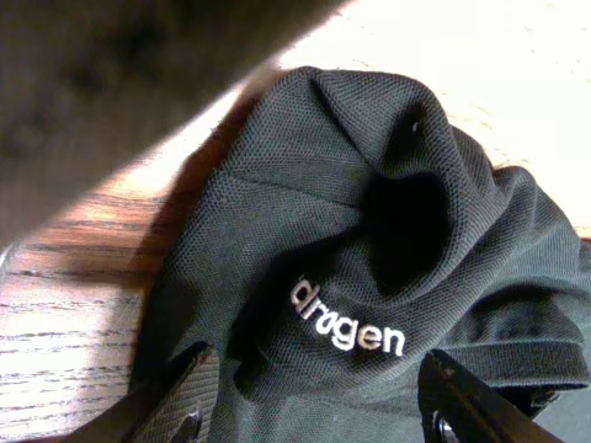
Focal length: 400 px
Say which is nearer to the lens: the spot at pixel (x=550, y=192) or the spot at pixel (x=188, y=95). the spot at pixel (x=188, y=95)
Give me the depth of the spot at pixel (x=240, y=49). 0.095 m
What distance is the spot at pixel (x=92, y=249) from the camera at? 0.100 m
